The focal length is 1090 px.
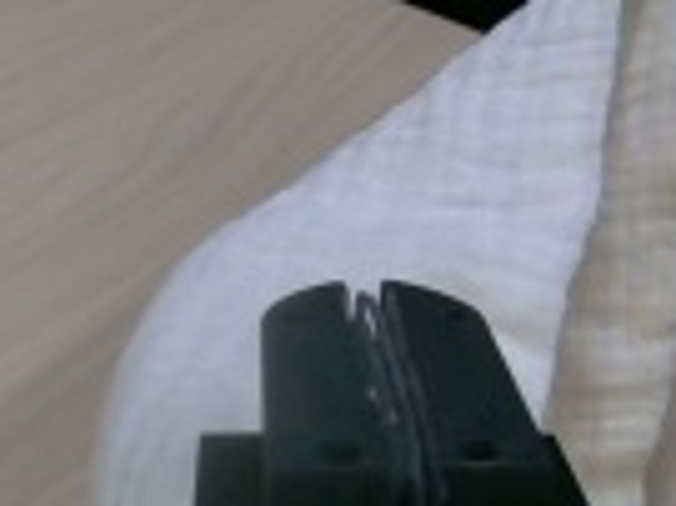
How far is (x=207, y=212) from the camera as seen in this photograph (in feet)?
1.394

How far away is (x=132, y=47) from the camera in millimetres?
527

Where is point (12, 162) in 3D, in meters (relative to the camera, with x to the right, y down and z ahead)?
(-0.130, -0.036, 0.425)

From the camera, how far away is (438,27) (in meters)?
0.624

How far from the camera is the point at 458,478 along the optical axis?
0.079 meters

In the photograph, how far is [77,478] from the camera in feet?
0.988

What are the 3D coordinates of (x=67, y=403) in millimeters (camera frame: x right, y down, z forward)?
(-83, 46, 325)

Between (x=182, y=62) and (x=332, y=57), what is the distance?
0.270 feet

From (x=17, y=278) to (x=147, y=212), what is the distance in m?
0.065

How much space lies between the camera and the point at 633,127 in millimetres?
260

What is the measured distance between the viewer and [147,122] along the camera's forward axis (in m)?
0.474

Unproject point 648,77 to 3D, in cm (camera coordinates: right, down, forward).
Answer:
(7.3, -4.1, 26.7)

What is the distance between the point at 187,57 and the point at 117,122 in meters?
0.077

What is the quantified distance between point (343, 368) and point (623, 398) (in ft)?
0.491

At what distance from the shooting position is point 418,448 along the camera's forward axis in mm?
86

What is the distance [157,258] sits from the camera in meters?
0.394
